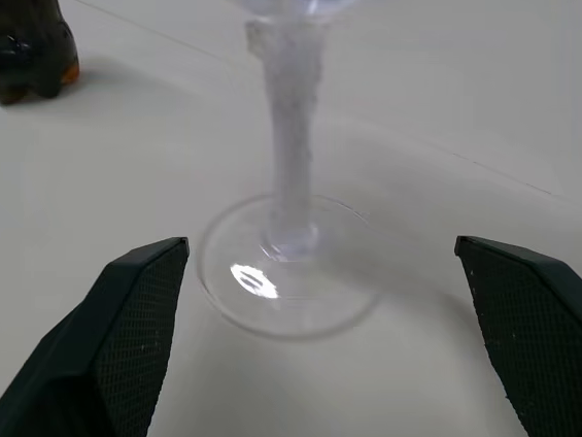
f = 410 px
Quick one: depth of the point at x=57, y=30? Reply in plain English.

The distance from the camera to the point at x=57, y=30 is 249 millimetres.

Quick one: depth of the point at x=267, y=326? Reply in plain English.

The distance from the camera to the point at x=267, y=326 is 134 millimetres.

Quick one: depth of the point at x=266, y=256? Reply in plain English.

The distance from the camera to the point at x=266, y=256 is 157 millimetres.

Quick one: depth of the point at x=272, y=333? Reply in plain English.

The distance from the camera to the point at x=272, y=333 is 132 millimetres.

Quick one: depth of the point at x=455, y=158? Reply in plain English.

The distance from the camera to the point at x=455, y=158 is 207 millimetres.

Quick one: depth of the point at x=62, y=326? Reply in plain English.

The distance from the camera to the point at x=62, y=326 is 62 millimetres.

